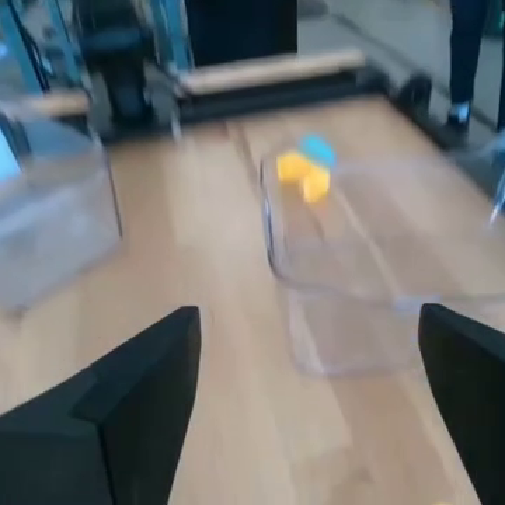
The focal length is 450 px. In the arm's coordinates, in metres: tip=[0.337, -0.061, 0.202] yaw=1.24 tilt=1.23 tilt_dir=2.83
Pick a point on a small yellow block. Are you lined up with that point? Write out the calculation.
Small yellow block: pixel (317, 181)
Spot straight below the gripper: below the image
Offset right in the image ≈ 0.027 m
Offset up in the image ≈ 0.358 m
Image right, in the arm's axes = (cos(yaw), sin(yaw)) = (cos(1.24), sin(1.24)) = (0.325, 0.946)
Image up, in the arm's axes = (-sin(yaw), cos(yaw)) = (-0.946, 0.325)
Move = offset right × image right + offset up × image up = 0.027 × (0.325, 0.946) + 0.358 × (-0.946, 0.325) = (-0.330, 0.142) m
Goal = tip + move = (0.337, -0.061) + (-0.330, 0.142) = (0.007, 0.081) m
Distance to move = √((-0.330)² + 0.142²) = 0.359 m
Lined up (within 0.02 m)? 0.359 ≥ 0.02, so no
